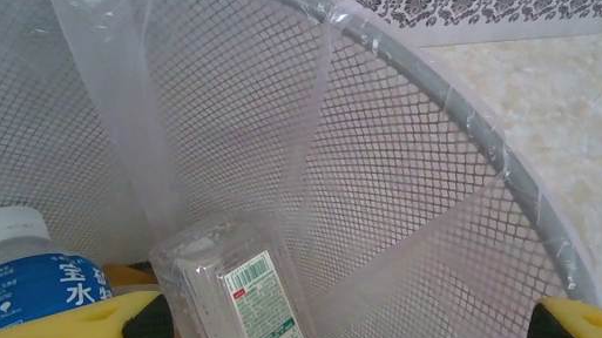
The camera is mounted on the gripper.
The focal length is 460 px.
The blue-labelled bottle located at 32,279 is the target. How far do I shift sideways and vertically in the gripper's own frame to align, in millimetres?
Left by 125 mm; down by 53 mm.

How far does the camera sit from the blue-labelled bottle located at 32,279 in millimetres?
Roughly 180 mm.

